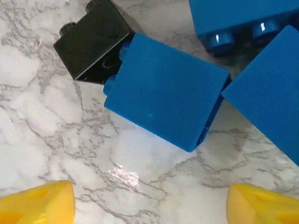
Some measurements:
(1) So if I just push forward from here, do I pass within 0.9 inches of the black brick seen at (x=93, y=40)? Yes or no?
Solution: No
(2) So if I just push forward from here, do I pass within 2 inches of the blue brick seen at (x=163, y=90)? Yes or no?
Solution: Yes
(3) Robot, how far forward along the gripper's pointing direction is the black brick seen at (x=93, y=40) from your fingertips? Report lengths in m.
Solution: 0.041
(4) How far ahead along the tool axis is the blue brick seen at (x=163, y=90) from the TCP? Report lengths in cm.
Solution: 2.3
